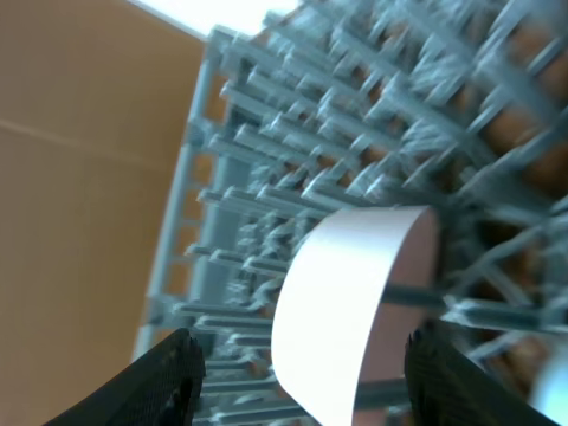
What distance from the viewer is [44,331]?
509 millimetres

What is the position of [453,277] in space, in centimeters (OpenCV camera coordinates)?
(10.2, 3.9, 22.7)

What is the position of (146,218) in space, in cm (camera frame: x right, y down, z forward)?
(-20.4, 0.8, 57.9)

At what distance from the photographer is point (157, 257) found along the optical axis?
0.396 meters

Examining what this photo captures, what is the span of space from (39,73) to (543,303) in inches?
22.78

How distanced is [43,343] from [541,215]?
1.882ft

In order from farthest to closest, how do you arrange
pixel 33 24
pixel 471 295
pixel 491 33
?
pixel 33 24 → pixel 491 33 → pixel 471 295

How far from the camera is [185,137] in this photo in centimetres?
41.3

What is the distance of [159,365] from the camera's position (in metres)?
0.076

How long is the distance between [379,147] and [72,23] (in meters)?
0.457

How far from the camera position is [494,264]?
0.687 feet

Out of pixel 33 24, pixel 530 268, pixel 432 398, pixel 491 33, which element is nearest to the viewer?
pixel 432 398

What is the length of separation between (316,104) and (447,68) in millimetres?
134

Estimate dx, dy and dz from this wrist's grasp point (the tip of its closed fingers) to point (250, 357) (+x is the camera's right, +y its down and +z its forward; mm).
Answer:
(-36, 110, 287)

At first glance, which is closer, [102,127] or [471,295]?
[471,295]

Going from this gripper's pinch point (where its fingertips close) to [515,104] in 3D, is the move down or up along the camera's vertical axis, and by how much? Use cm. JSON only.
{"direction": "up", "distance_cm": 9.8}

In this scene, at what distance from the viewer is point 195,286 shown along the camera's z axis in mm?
412

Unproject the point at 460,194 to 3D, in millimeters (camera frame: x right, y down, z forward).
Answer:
(110, -11, 235)

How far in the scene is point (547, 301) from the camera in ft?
0.606

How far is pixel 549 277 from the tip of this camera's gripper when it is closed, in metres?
0.159

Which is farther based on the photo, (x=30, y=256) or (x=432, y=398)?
(x=30, y=256)

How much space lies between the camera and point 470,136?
0.779 feet

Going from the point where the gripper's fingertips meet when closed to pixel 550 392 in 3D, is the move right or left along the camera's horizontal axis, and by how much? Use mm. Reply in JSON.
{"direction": "right", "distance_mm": 82}

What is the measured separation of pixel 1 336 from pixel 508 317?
55.7cm

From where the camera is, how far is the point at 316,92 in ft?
1.222

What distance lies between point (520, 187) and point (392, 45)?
158 millimetres

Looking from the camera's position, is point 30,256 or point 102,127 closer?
point 30,256
